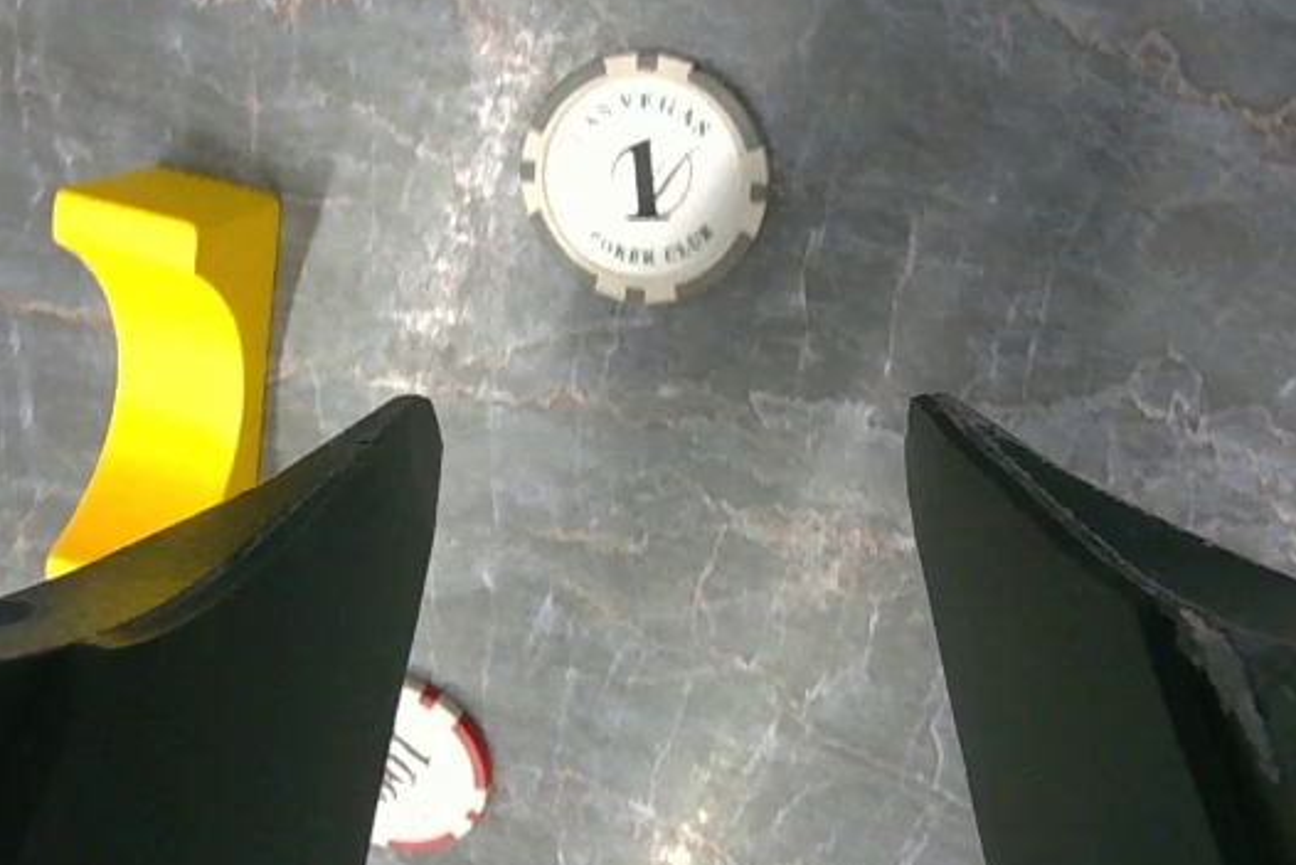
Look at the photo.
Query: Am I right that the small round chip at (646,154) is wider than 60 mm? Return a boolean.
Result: false
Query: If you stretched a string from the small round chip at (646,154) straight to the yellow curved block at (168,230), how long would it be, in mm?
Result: 74
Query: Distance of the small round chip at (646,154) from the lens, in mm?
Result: 168
